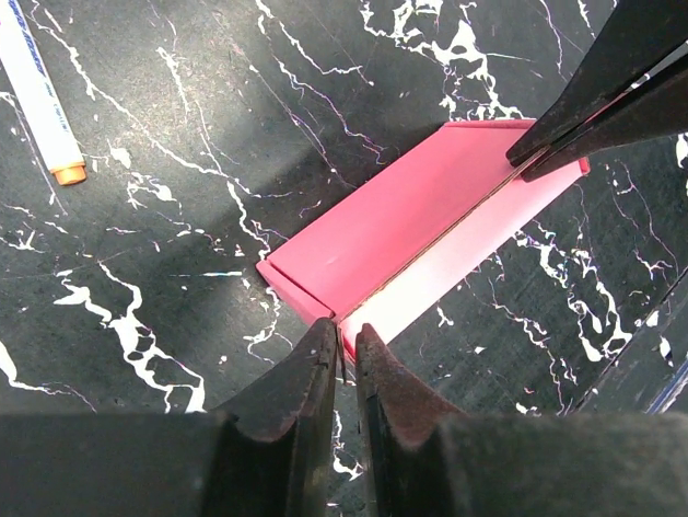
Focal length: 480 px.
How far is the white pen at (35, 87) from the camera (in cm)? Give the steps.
Real span ≈ 1.3 cm
Opposite edges: (16, 96), (50, 81)
Span in the image = √((50 - 16)² + (96 - 81)²) = 37 px
Depth = focal length × real span / span in the image = 480 × 1.3 / 37 = 16.9 cm
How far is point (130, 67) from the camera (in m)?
0.19
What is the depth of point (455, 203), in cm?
17.7
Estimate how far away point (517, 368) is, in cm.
30.2
